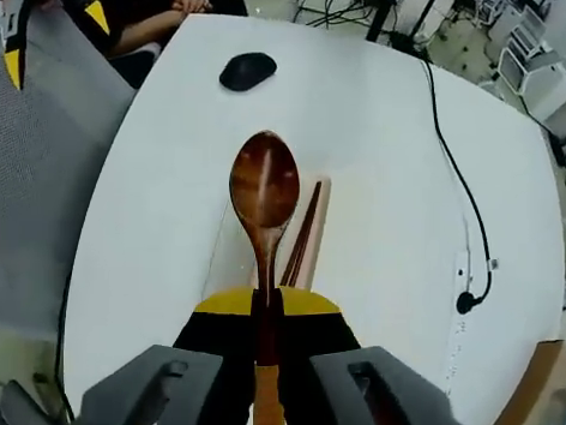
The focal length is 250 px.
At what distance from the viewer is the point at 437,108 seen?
1.410 ft

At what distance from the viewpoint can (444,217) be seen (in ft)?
1.192

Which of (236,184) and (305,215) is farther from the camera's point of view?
(305,215)

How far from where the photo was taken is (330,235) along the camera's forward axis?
33.1 centimetres

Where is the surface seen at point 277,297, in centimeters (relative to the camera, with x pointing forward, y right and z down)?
(10.4, -0.2, 3.6)

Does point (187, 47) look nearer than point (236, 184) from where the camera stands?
No

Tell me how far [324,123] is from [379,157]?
0.341 feet

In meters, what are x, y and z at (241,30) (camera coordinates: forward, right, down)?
(0.419, -0.080, -0.372)

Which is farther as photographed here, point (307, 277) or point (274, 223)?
point (307, 277)

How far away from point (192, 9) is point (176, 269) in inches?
27.48

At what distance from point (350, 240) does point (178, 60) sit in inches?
16.88

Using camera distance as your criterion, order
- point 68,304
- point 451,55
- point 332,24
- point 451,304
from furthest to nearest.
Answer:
point 451,55, point 332,24, point 451,304, point 68,304

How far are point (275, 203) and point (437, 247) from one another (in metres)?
0.331

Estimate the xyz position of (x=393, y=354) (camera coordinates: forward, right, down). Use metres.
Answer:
(0.298, 0.160, 0.209)

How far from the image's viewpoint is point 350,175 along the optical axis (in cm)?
35.8

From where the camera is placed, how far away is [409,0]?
117.2cm

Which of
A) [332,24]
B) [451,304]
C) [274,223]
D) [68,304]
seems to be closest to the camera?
[274,223]

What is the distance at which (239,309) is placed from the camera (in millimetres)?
89

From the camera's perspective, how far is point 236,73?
35.4 centimetres

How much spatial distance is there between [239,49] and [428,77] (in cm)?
43.3

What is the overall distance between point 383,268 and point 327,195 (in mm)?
130

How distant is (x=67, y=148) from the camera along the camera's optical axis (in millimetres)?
260

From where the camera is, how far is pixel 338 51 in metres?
0.433
